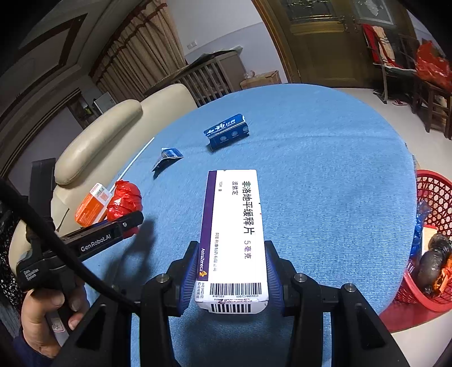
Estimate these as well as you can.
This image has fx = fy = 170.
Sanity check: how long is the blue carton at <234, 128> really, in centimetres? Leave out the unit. 7.8
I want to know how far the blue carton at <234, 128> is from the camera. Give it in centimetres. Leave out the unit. 31.4
